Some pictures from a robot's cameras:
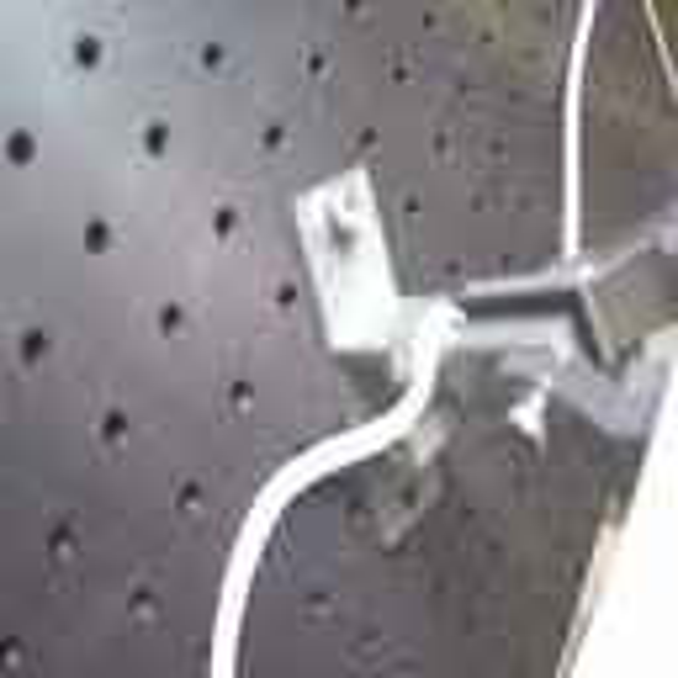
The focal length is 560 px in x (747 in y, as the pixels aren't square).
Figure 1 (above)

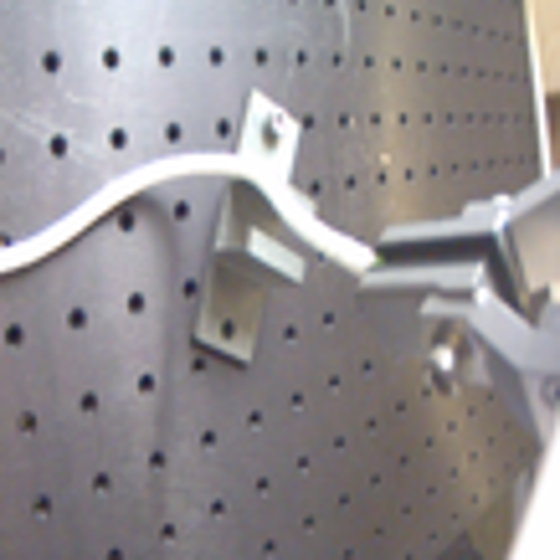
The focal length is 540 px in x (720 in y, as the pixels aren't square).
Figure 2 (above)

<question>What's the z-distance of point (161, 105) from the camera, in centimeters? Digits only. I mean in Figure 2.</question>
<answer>21.2</answer>
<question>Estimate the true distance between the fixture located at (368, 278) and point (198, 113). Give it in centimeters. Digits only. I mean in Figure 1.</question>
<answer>6.3</answer>
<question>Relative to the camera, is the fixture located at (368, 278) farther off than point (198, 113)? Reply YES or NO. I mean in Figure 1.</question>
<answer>YES.</answer>
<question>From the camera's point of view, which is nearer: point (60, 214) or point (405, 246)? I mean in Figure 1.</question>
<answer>point (60, 214)</answer>
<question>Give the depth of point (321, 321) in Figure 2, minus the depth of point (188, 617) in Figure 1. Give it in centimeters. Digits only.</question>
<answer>12.8</answer>
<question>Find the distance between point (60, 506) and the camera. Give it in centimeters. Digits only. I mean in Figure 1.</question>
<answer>11.7</answer>
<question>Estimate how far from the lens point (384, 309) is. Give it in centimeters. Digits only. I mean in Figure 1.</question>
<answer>17.1</answer>
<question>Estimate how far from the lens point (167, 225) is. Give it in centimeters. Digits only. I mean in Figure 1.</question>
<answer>13.3</answer>
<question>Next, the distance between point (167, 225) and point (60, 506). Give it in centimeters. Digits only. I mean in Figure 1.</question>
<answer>5.8</answer>
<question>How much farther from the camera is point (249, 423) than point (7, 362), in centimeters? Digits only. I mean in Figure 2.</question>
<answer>6.4</answer>
